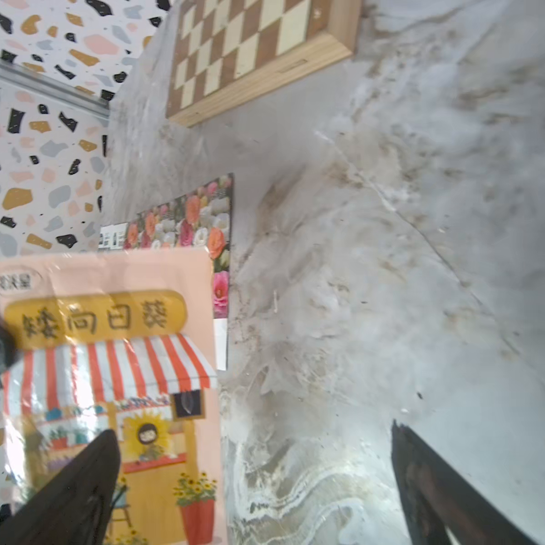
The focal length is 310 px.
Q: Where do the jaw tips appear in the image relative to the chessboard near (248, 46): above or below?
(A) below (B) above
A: A
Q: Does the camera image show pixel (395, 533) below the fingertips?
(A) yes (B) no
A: A
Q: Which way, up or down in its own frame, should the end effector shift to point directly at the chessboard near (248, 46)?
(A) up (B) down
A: A
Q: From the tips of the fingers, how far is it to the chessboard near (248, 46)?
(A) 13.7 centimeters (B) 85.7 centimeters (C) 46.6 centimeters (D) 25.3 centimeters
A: D
